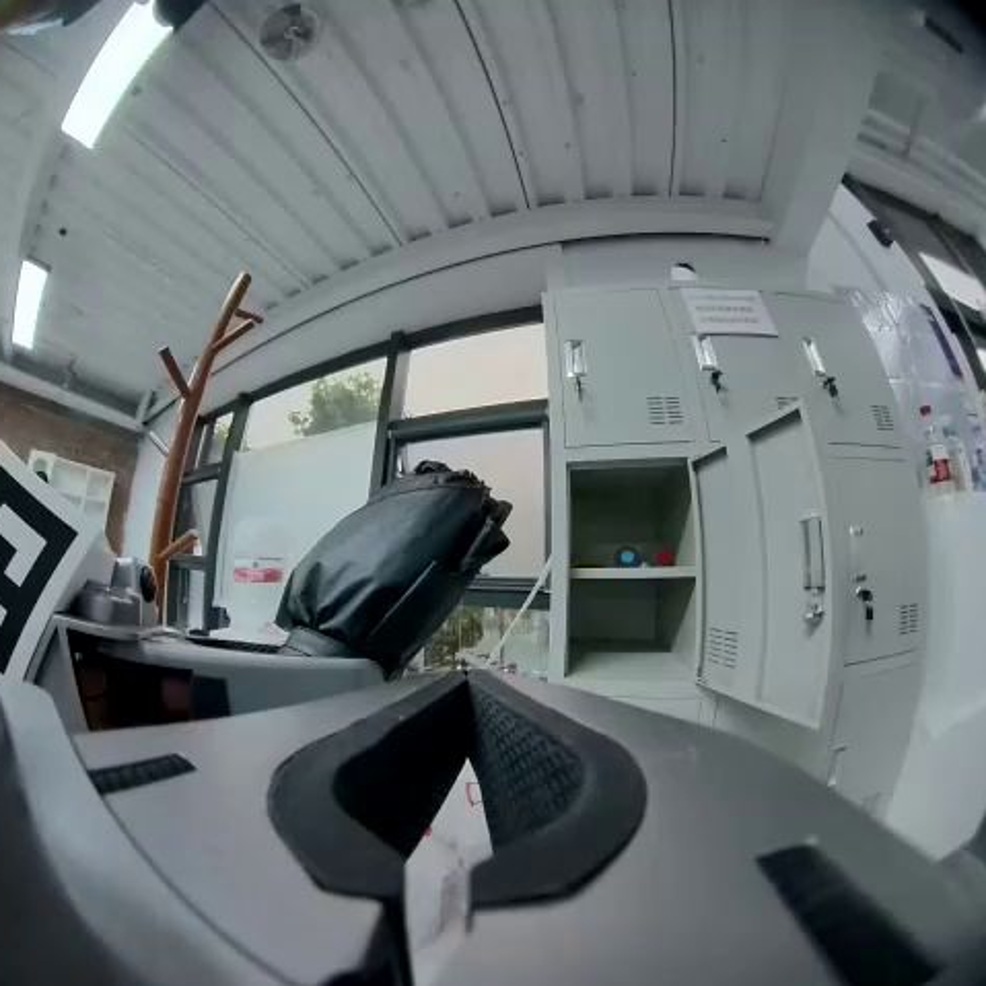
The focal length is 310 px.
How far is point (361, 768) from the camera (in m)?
0.057
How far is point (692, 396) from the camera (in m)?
0.530
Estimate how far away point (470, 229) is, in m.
1.317
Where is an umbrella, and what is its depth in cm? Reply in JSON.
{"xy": [392, 562], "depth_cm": 14.6}
